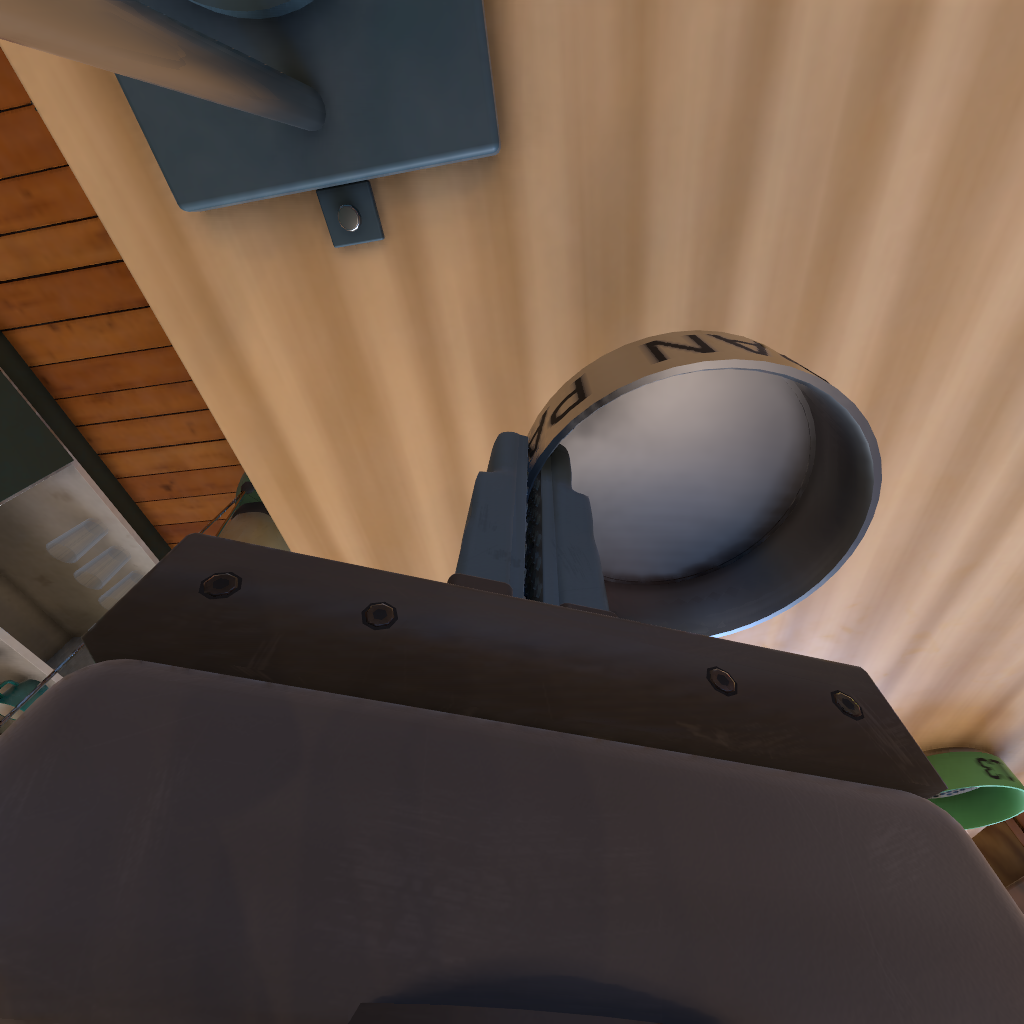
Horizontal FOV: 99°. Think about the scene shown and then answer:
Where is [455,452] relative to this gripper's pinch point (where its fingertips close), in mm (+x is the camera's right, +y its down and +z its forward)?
(-39, -19, 112)

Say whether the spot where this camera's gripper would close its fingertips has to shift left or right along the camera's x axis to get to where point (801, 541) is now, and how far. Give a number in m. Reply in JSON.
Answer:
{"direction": "right", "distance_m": 0.101}

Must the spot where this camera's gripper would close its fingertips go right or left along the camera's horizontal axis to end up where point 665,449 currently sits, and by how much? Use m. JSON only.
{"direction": "right", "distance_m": 0.050}

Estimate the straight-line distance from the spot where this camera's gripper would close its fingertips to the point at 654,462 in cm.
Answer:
4.7

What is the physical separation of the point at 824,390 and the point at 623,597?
10.6 cm

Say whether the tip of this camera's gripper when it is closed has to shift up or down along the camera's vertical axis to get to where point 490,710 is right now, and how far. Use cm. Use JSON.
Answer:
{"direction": "down", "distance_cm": 4.1}

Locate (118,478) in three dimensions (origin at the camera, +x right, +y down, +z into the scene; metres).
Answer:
(-1.208, -0.103, 1.335)

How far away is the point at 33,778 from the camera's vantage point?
3.7 cm

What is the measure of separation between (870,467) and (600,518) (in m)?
0.085

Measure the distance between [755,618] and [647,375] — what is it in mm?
106

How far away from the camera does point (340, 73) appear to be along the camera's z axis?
15.9cm

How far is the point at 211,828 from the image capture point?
3.7 centimetres

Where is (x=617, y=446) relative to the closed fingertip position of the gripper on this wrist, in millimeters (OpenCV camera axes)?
(32, -6, 3)

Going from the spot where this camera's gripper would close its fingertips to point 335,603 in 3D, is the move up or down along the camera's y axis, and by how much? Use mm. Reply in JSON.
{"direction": "down", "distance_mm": 30}

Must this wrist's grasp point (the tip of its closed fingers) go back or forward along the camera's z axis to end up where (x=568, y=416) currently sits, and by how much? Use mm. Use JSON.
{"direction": "back", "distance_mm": 30}

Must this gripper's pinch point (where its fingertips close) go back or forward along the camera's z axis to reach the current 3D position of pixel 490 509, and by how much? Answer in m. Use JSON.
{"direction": "back", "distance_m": 0.045}

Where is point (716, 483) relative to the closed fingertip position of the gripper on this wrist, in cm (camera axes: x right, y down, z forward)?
(7.1, 0.7, 1.1)

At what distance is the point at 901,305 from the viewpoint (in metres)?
0.206

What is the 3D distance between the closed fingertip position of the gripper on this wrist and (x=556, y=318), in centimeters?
10.4

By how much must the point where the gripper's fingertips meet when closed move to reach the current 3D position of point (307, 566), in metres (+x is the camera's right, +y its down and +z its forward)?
(-0.035, 0.025, -0.089)
